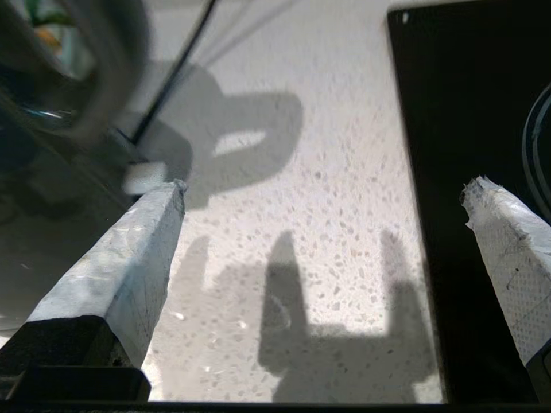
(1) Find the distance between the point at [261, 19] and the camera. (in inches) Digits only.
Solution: 13.6
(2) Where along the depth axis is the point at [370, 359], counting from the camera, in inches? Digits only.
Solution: 6.9
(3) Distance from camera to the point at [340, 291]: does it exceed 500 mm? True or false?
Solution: False.
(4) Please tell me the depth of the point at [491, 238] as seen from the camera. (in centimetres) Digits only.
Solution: 10.4
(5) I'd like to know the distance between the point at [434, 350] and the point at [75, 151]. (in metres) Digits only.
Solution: 0.188
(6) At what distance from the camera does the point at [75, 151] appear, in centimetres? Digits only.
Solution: 16.9
